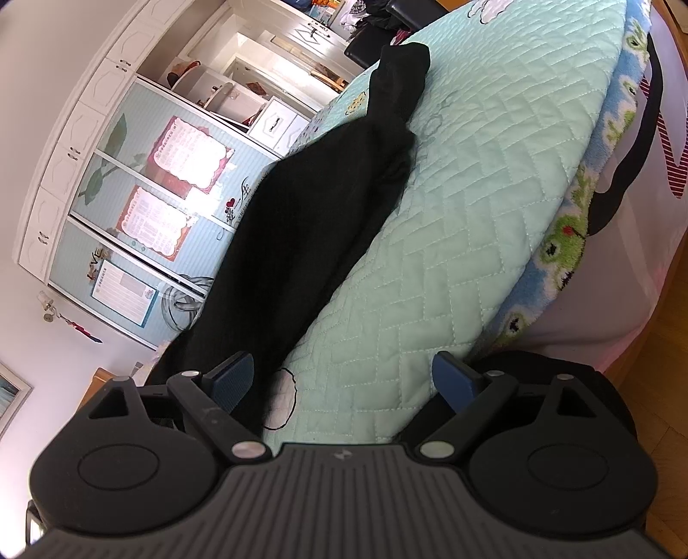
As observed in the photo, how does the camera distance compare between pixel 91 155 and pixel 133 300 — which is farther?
pixel 133 300

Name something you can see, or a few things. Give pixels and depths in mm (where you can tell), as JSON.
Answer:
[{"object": "mint quilted bed cover", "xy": [472, 194], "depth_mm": 185}, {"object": "blue frog-pattern blanket", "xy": [571, 228], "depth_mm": 149}, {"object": "black garment", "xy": [318, 206], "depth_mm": 269}, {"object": "wooden floor", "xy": [662, 387]}]

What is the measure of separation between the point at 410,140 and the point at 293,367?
22.2cm

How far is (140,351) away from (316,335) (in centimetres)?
308.3

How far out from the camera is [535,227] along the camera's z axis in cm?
14.6

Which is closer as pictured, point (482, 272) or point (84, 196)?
point (482, 272)

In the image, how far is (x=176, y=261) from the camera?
8.522 feet

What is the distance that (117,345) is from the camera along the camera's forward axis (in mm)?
2384

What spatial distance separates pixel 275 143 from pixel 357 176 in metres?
2.56

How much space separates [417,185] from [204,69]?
10.803ft

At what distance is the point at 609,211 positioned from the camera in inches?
6.54

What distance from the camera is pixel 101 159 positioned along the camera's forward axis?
81.69 inches

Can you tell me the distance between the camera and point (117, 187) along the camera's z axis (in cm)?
221.3

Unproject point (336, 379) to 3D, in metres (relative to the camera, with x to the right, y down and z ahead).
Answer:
(-0.006, 0.070, 0.216)

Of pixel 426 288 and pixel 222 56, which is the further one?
pixel 222 56

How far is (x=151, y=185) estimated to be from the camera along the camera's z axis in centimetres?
231.4

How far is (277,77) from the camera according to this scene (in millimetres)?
3038

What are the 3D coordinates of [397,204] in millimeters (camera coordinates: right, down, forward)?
(43, -61, 255)
